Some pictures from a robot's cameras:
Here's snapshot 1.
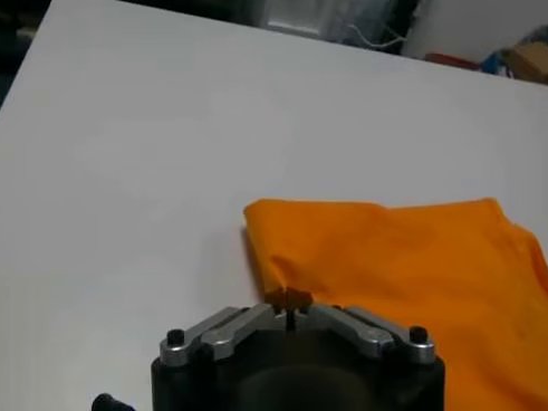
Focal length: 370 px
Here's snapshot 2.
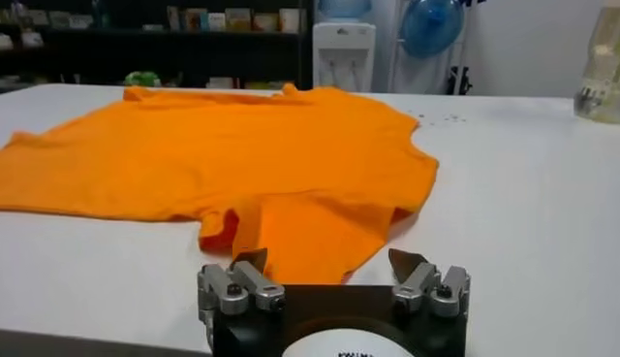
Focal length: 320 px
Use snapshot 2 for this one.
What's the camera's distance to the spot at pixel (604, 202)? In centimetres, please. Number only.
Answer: 30.4
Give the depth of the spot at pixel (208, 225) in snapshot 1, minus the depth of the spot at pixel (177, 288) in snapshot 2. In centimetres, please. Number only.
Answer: 6.9
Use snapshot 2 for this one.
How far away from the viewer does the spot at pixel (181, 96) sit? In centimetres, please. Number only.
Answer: 62.9
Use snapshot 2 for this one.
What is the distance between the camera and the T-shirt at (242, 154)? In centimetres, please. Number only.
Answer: 40.2
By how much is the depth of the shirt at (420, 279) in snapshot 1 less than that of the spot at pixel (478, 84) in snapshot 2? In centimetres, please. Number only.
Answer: 159.6
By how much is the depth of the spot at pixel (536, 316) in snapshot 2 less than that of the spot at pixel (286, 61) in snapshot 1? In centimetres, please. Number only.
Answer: 32.0
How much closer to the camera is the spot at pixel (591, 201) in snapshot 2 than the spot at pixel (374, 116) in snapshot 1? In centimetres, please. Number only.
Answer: 16.8
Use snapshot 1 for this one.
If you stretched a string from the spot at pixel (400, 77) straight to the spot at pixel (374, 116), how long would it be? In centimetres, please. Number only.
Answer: 15.9
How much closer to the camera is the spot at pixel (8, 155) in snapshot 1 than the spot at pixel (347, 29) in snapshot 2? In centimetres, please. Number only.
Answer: 122.2
